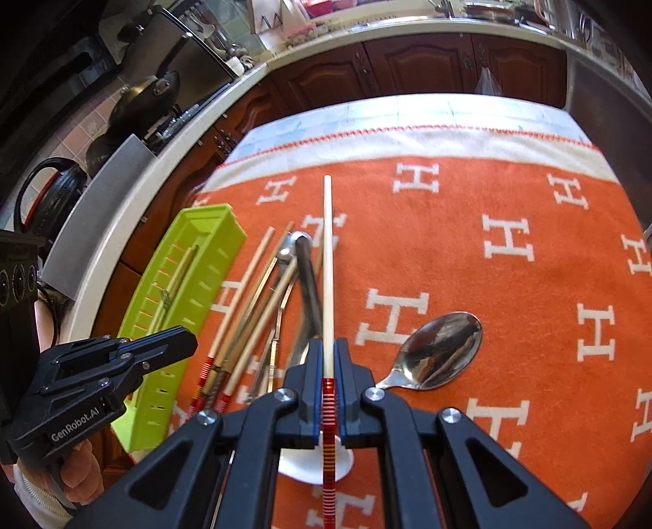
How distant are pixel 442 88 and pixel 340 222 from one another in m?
0.801

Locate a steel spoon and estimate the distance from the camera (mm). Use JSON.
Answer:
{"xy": [444, 346], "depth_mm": 133}

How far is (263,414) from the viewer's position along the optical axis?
69mm

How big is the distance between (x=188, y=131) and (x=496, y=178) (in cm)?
57.6

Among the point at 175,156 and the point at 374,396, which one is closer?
the point at 374,396

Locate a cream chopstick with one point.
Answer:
(328, 261)

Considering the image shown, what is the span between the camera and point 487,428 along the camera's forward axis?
4.42 inches

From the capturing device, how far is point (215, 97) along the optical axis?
0.536 meters

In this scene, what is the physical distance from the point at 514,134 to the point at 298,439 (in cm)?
36.9

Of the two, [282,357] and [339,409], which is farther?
[282,357]

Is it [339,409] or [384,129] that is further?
[384,129]

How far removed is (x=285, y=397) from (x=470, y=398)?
0.400 feet

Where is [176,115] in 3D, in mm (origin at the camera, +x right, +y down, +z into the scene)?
(-485, -531, 562)

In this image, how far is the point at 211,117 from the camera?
46.8 cm

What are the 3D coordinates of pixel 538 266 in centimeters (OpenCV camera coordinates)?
(16.5, -1.1, 14.2)

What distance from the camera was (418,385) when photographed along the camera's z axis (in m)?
0.136

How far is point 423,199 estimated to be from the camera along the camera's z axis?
0.211 meters

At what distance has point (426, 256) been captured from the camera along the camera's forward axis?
0.185 metres

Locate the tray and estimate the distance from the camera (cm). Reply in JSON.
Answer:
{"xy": [212, 214], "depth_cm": 27.1}

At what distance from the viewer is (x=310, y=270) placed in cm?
18.2
